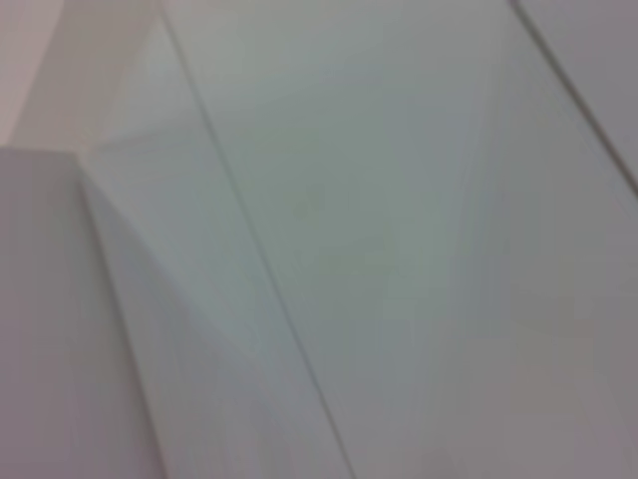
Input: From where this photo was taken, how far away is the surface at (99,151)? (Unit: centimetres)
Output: 96.2
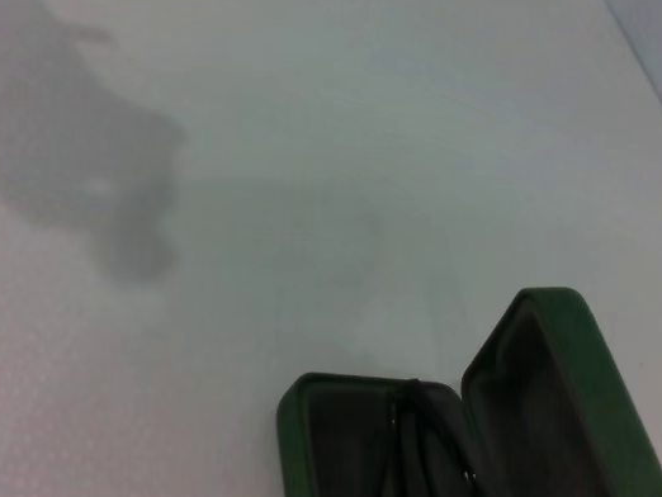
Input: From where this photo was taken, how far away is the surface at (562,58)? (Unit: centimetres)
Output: 47.4
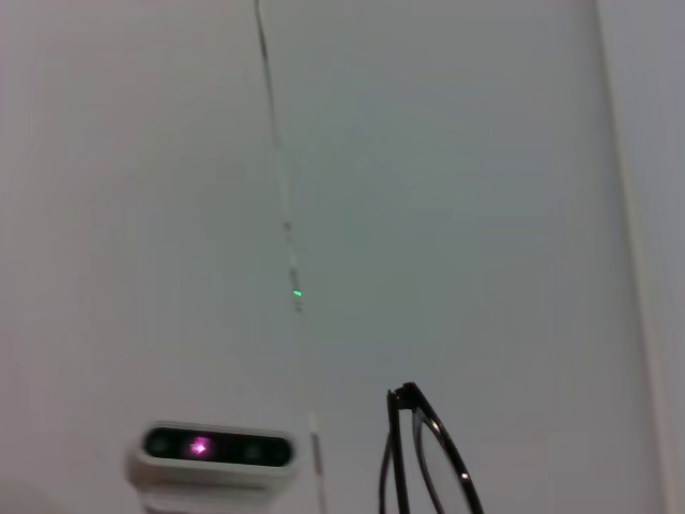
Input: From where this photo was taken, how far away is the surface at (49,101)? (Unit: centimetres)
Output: 62.7
